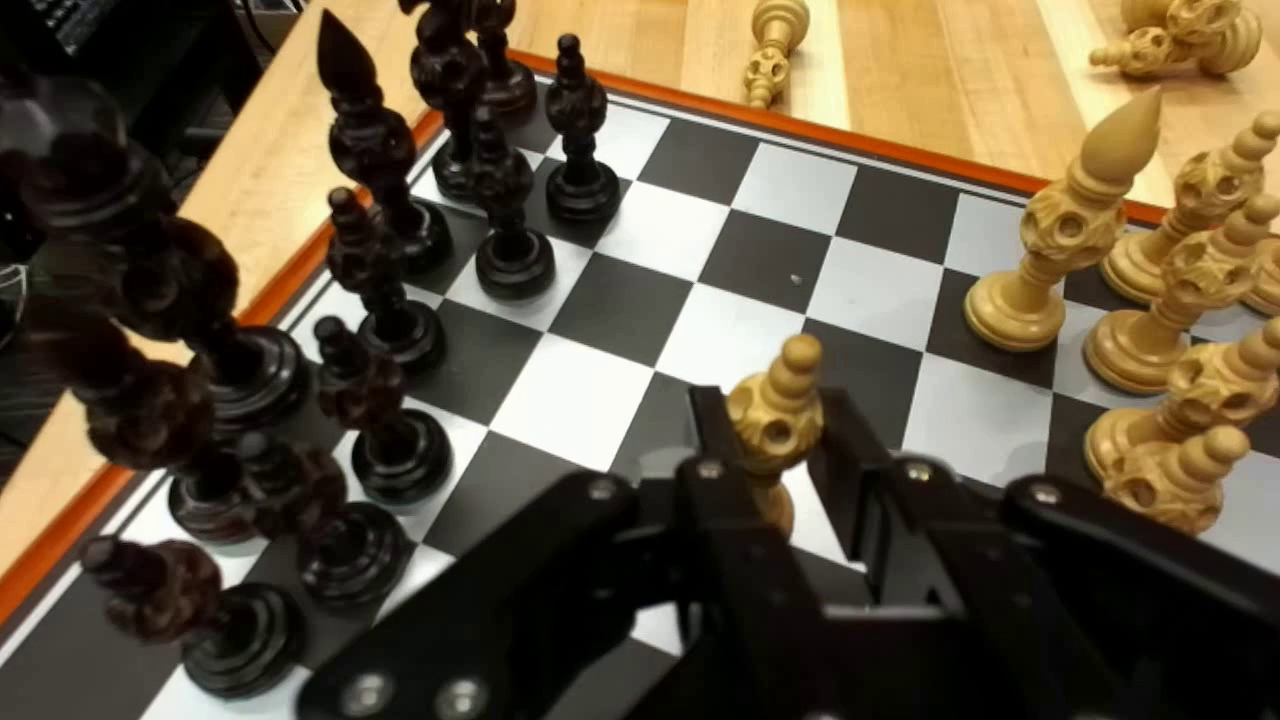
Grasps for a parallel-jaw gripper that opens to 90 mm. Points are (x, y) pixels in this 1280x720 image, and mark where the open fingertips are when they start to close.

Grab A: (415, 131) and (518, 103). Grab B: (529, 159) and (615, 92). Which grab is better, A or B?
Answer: B

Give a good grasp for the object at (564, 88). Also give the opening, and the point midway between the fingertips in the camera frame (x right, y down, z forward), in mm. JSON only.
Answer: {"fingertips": [[516, 133], [637, 124]], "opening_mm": 42, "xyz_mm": [-22, -79, 250]}

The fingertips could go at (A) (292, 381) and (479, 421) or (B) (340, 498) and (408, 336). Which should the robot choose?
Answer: A

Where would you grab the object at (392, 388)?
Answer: [[286, 417], [469, 401]]

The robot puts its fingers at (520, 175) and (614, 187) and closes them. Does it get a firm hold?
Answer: No

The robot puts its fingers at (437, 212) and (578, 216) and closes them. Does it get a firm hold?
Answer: Yes

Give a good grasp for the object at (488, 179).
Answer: [[446, 221], [568, 196]]

